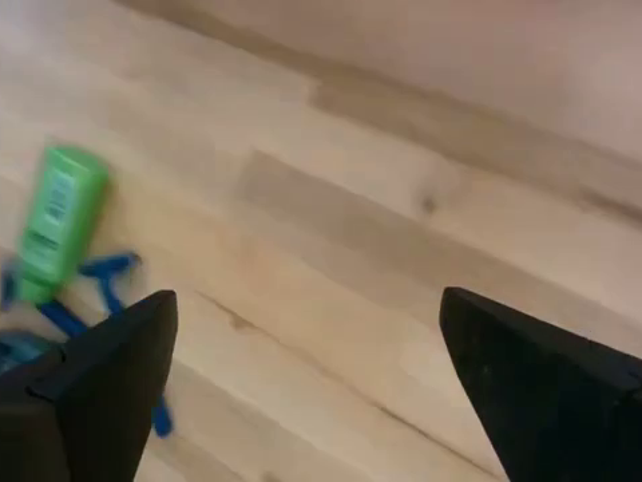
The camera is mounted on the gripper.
Operator: How far ahead, along the approach direction, is the green bottle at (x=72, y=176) from the gripper fingers? Give it in inches.
Robot: 5.7
Operator: Does reaching the green bottle mean moving the hand left or right?
Robot: left
